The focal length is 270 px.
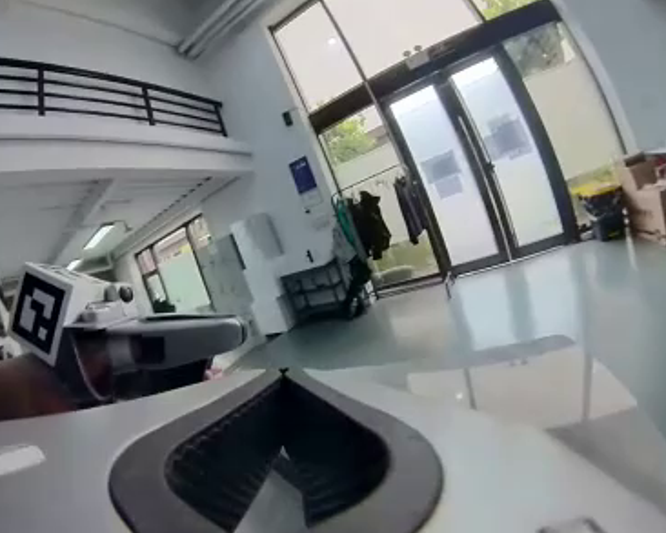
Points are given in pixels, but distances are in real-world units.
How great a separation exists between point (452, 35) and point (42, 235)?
20.071ft

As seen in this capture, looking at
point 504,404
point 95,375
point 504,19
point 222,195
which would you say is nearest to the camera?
point 95,375

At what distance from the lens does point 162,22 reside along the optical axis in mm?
2620

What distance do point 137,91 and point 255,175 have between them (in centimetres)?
193.1

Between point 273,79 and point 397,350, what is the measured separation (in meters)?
3.614

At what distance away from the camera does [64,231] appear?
291.9 centimetres

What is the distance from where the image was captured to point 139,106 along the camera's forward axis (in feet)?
7.672

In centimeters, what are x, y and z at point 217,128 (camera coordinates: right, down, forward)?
(-164.8, -201.8, 345.5)

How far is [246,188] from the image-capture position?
3774mm

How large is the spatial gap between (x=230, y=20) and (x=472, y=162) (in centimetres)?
382.9

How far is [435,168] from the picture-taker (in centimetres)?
310.2

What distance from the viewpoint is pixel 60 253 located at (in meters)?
3.236

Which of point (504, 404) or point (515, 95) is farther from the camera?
point (515, 95)

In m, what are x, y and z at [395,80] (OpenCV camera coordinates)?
(0.828, -2.190, 2.887)

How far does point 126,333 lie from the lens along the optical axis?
16.7 cm

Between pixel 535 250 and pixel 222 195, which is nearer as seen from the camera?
pixel 535 250

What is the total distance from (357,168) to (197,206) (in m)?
2.763

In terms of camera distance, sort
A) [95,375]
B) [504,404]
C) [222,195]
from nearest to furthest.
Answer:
[95,375] < [504,404] < [222,195]

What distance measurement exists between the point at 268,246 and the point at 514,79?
362.4 centimetres

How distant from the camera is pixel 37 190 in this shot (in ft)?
5.908

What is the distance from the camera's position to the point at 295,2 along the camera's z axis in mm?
2868

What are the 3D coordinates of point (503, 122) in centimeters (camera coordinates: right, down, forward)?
(197.5, -154.0, 268.3)

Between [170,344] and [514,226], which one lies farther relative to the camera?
[514,226]
